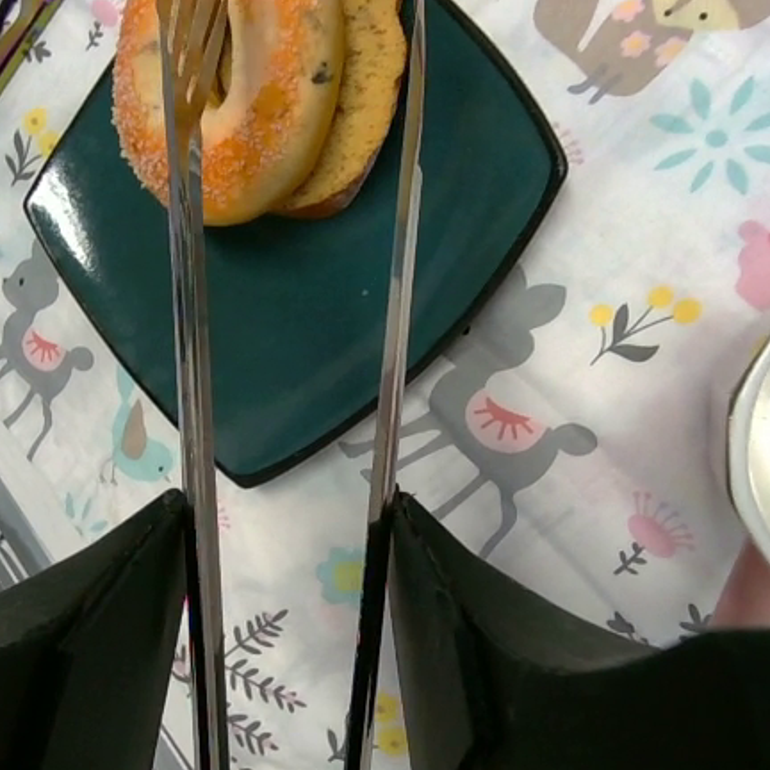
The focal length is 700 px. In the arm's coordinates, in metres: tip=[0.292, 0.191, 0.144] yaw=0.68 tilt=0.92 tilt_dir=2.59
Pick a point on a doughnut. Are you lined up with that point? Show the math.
Doughnut: at (268, 129)
Spot straight below the gripper: (434, 463)
Gap right in the picture ≈ -0.038 m
Gap up in the picture ≈ 0.108 m
Picture right, in the arm's axes = (cos(yaw), sin(yaw)) = (cos(0.68), sin(0.68)) = (0.778, 0.629)
Picture up, in the arm's axes = (-sin(yaw), cos(yaw)) = (-0.629, 0.778)
Move = gap right × picture right + gap up × picture up = -0.038 × (0.778, 0.629) + 0.108 × (-0.629, 0.778) = (-0.097, 0.060) m
Target = tip + move = (0.292, 0.191) + (-0.097, 0.060) = (0.195, 0.251) m
Length of the move = √((-0.097)² + 0.060²) = 0.114 m
Lined up (within 0.02 m)? 0.114 ≥ 0.02, so no
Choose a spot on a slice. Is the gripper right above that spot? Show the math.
Slice: at (375, 34)
Spot straight below the gripper: (434, 463)
Gap right in the picture ≈ -0.012 m
Gap up in the picture ≈ 0.144 m
Picture right, in the arm's axes = (cos(yaw), sin(yaw)) = (cos(0.68), sin(0.68)) = (0.778, 0.629)
Picture up, in the arm's axes = (-sin(yaw), cos(yaw)) = (-0.629, 0.778)
Move = gap right × picture right + gap up × picture up = -0.012 × (0.778, 0.629) + 0.144 × (-0.629, 0.778) = (-0.100, 0.104) m
Target = tip + move = (0.292, 0.191) + (-0.100, 0.104) = (0.192, 0.295) m
Length of the move = √((-0.100)² + 0.104²) = 0.144 m
Lined up (within 0.02 m)? 0.144 ≥ 0.02, so no
